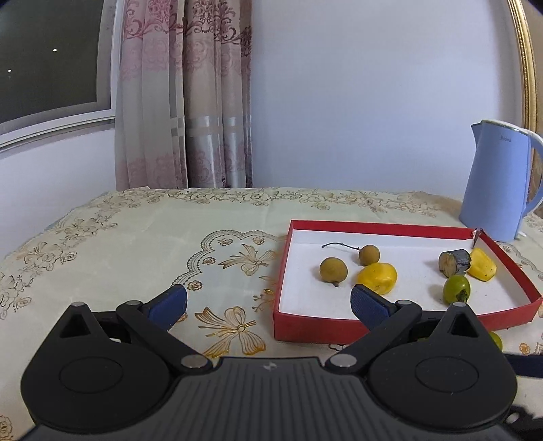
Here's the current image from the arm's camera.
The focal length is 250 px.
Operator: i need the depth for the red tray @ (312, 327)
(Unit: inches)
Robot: It's about 7.4 inches away.
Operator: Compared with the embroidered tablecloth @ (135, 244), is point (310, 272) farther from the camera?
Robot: No
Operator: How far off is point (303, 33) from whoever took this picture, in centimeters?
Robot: Close to 96.0 centimeters.
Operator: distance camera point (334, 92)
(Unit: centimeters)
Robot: The camera is 101.9 centimeters from point (334, 92).
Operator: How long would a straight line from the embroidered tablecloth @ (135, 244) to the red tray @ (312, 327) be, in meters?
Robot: Around 0.303 meters.
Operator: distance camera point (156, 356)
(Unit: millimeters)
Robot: The camera is 61 millimeters from point (156, 356).
